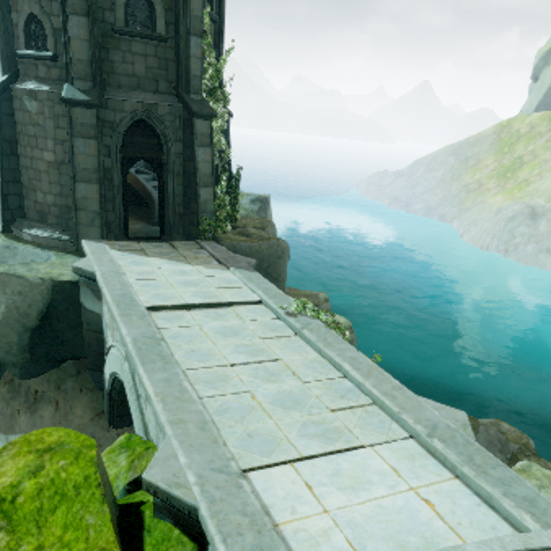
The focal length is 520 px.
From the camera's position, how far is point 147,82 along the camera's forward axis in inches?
664

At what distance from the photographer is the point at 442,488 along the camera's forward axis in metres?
6.44

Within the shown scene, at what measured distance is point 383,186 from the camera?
75.6 meters

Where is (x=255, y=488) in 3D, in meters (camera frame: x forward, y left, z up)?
(6.20, 0.26, -2.69)

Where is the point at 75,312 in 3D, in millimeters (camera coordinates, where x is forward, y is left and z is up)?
(14858, 5519, -1142)

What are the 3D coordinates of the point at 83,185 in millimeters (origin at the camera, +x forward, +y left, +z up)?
(16452, 5591, 2467)

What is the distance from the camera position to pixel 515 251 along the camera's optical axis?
44.6 meters

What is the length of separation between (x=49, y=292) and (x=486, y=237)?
42.1m

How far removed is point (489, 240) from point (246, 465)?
45.4 metres

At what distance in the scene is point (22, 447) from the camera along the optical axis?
6674 millimetres

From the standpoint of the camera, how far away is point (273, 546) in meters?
4.98

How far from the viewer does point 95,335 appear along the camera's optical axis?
47.9 ft

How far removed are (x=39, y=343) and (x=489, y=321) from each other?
33357 millimetres

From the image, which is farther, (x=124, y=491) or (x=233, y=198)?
(x=233, y=198)

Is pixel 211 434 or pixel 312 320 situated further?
pixel 312 320

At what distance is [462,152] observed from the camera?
68551 mm

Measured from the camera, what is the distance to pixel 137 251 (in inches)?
642

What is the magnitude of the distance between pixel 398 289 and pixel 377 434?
4244cm

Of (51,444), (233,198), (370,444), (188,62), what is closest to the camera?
(51,444)

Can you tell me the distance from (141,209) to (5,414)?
35.4 ft

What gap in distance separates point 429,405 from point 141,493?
4754 mm

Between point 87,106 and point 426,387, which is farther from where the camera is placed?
point 426,387

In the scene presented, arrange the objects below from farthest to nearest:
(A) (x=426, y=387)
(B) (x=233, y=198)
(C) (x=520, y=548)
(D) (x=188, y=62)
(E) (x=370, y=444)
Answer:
(A) (x=426, y=387) > (B) (x=233, y=198) > (D) (x=188, y=62) > (E) (x=370, y=444) > (C) (x=520, y=548)
